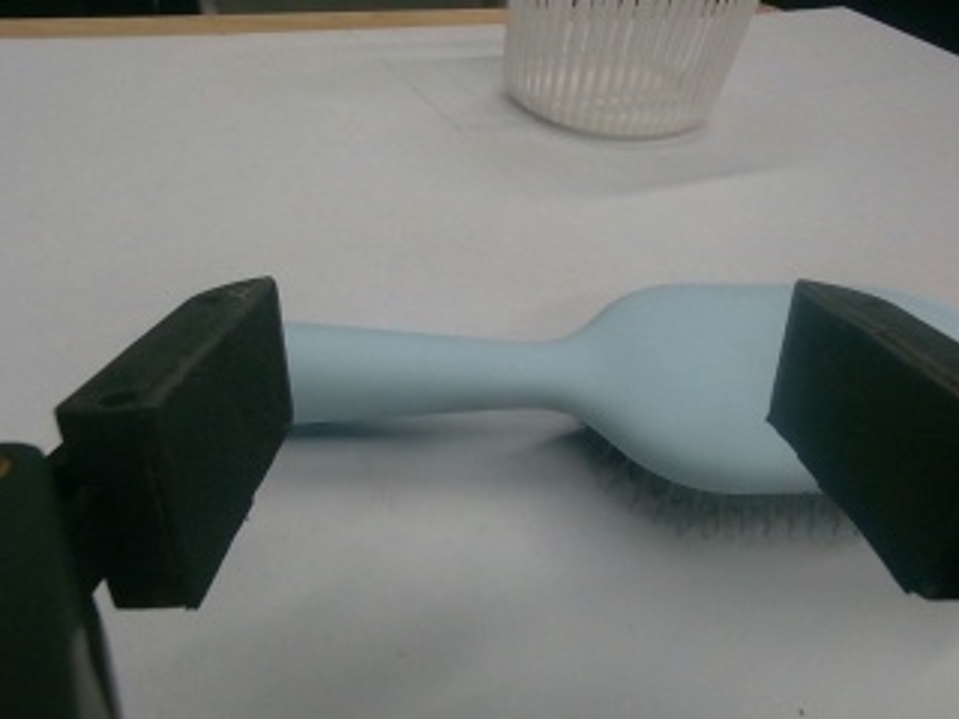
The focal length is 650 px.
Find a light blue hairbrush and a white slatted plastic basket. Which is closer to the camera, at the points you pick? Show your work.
Light blue hairbrush: at (660, 372), depth ~ 16.3 cm
White slatted plastic basket: at (618, 64), depth ~ 31.7 cm
Compare the depths: 16.3 < 31.7
Closer to the camera: light blue hairbrush
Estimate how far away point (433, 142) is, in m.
0.316
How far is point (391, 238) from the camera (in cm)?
25.0
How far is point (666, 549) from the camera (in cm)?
16.5
